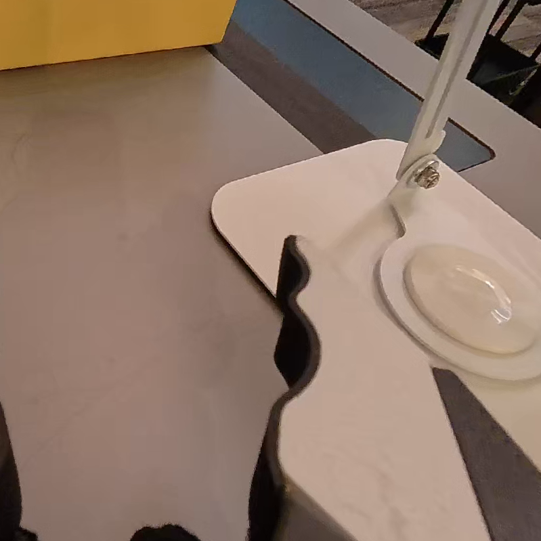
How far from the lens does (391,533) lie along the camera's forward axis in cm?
6.9

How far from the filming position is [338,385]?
0.297 feet

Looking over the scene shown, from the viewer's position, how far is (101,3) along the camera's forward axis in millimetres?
308

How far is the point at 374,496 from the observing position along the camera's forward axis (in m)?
0.073

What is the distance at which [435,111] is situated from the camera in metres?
0.287

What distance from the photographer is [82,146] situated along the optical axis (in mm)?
284

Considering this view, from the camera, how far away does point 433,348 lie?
258 millimetres

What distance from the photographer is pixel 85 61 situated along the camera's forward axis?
1.107ft
